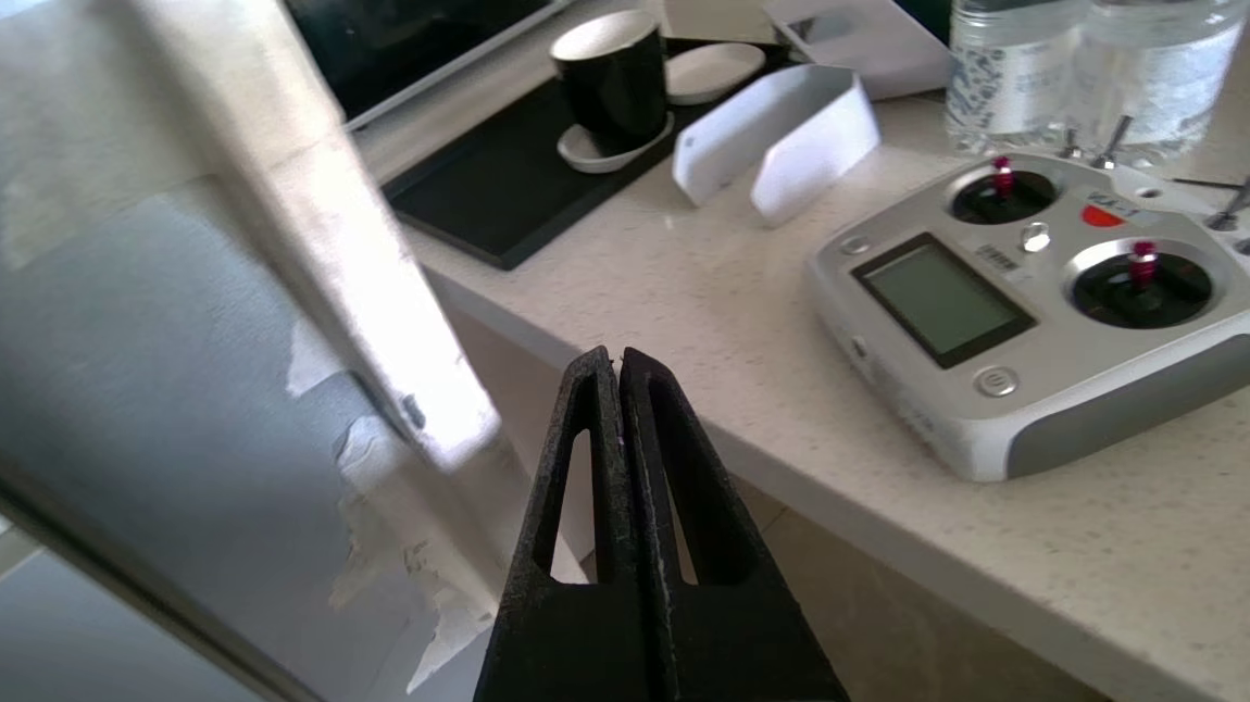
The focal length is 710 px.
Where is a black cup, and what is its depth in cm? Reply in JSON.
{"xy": [610, 52], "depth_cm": 55.1}
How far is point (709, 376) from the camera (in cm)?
40.8
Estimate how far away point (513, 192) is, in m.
0.642
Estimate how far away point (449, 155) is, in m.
0.738
